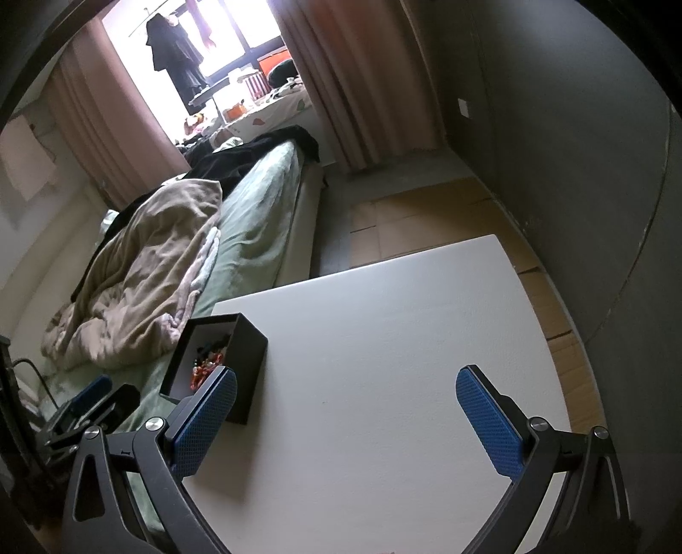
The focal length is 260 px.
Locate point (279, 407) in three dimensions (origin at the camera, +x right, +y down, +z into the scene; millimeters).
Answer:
(-68, 119, 250)

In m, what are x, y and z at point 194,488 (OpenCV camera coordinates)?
(-0.175, 0.226, 0.204)

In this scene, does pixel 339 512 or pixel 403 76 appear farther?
pixel 403 76

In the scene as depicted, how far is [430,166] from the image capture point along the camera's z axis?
4.246 ft

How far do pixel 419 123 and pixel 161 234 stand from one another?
54.72 inches

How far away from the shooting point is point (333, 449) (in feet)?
0.669

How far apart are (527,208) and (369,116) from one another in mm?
993

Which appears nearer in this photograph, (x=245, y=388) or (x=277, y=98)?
(x=245, y=388)

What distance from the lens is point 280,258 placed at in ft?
2.317

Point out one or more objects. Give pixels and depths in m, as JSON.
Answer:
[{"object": "box", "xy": [242, 362], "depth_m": 0.264}]

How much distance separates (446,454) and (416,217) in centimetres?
102.5

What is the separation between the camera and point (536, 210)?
2.091 feet

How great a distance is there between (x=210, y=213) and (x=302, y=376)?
1.882 ft

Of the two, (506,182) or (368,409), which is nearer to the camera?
(368,409)

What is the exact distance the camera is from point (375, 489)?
169 millimetres

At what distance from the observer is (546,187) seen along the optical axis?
21.04 inches

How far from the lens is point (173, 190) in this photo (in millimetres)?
588

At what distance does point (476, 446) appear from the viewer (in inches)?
6.38
